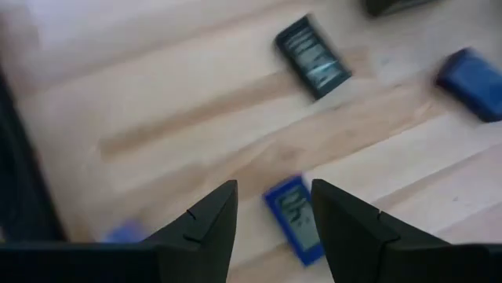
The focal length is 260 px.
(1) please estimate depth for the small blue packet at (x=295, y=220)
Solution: It's 19.4 cm away.
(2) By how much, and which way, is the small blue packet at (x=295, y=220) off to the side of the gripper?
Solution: Best guess: 2.2 cm right.
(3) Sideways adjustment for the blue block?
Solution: Maybe 17.0 cm right.
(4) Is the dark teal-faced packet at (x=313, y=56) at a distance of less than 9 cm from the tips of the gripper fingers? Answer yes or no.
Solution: No.
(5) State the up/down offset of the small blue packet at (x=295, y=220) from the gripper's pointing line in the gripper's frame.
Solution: A correction of 6.5 cm down.
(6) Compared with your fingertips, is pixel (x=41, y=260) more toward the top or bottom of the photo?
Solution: Pixel (x=41, y=260) is nearer the bottom of the photo than the fingertips.
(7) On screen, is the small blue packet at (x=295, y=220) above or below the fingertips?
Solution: The small blue packet at (x=295, y=220) appears below the fingertips in the shot.
